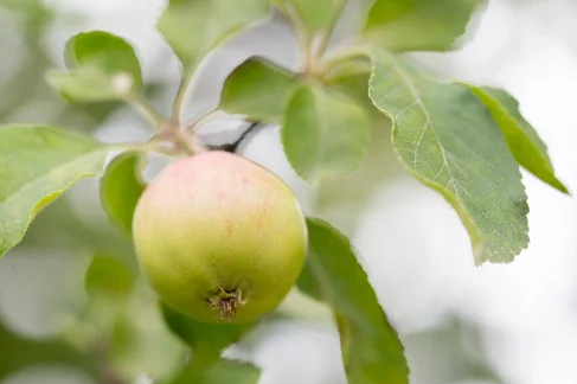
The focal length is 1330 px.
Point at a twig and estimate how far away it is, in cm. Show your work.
Position in the image: (238, 141)
Edge pixels: (210, 149), (261, 123)
Size in the image = √((261 − 210)² + (149 − 123)²) = 57 px
Actual size ≈ 1.8 cm
Distance from the camera = focal length × actual size / size in the image = 1330 × 1.8 / 57 = 42.0 cm
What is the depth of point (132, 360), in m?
0.493
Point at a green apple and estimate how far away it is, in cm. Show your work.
Position in the image: (219, 237)
Edge pixels: (149, 186), (289, 288)
Size in the image = √((289 − 149)² + (288 − 186)²) = 173 px
Actual size ≈ 4.6 cm
Distance from the camera = focal length × actual size / size in the image = 1330 × 4.6 / 173 = 35.4 cm
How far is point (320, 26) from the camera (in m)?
0.433
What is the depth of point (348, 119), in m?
0.400
